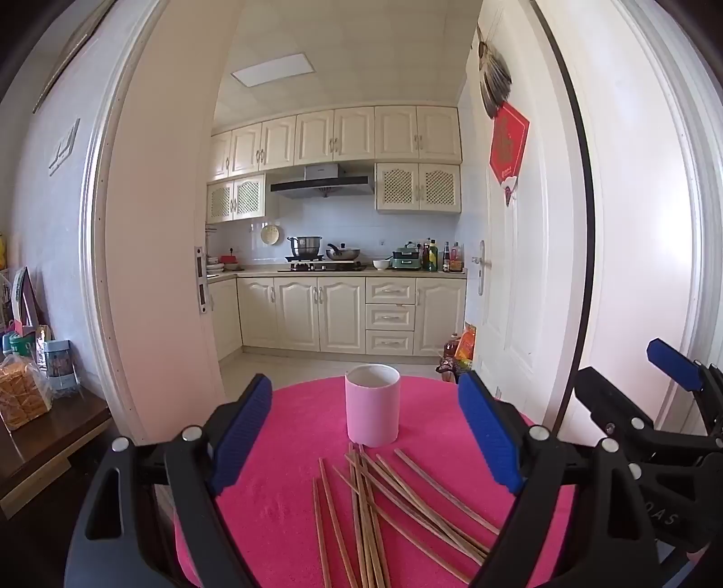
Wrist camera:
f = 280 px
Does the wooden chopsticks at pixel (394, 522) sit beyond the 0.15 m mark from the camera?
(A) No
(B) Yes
(B)
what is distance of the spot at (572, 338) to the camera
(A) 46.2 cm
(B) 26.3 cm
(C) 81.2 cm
(A)
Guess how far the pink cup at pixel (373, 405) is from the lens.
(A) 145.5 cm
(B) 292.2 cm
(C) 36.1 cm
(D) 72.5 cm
(C)
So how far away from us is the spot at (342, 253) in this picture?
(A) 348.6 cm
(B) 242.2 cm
(B)
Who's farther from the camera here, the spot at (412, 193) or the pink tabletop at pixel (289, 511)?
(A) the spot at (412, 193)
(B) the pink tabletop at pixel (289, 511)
(A)
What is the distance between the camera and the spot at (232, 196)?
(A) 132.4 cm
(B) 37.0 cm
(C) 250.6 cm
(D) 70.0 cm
(C)
